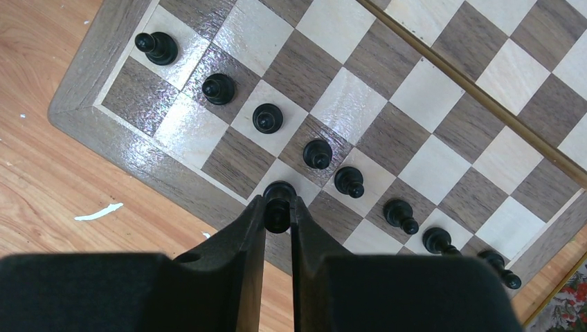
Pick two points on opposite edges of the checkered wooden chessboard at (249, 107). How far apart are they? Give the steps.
True size ≈ 26.6 cm
Edges: (66, 74), (548, 161)
Size in pixels = √((548 - 66)² + (161 - 74)²) = 490 px
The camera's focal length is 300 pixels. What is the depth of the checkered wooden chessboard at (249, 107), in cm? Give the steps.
Depth = focal length × true size / size in pixels = 300 × 26.6 / 490 = 16.3 cm
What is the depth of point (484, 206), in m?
0.172
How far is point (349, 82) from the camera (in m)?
0.155
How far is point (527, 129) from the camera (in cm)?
16.3
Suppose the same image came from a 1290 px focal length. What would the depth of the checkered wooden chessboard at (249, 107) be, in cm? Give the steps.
Depth = focal length × true size / size in pixels = 1290 × 26.6 / 490 = 70.0 cm
